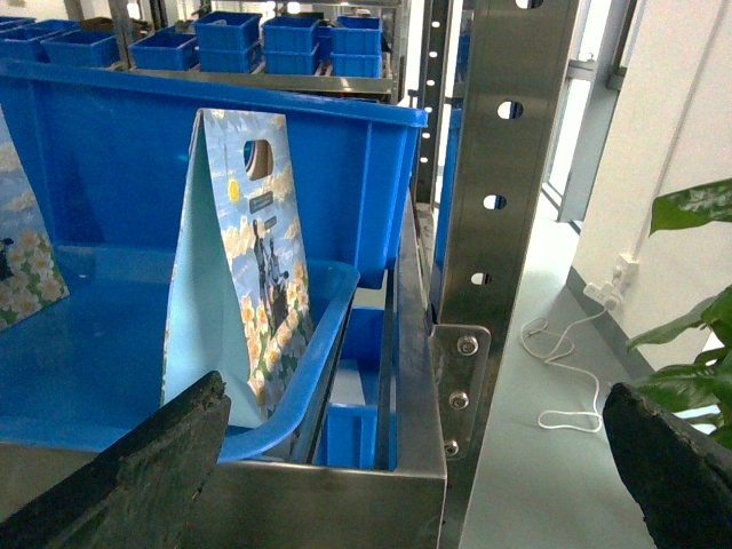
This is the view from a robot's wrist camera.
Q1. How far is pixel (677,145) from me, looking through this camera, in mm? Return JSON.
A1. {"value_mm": 1173}

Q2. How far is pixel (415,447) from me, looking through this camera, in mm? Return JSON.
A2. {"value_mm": 199}

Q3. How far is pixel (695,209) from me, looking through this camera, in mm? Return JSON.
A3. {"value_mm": 796}

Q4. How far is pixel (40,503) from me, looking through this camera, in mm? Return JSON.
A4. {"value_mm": 63}

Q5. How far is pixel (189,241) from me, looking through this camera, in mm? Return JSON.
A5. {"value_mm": 188}

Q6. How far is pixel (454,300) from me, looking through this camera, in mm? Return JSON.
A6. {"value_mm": 281}

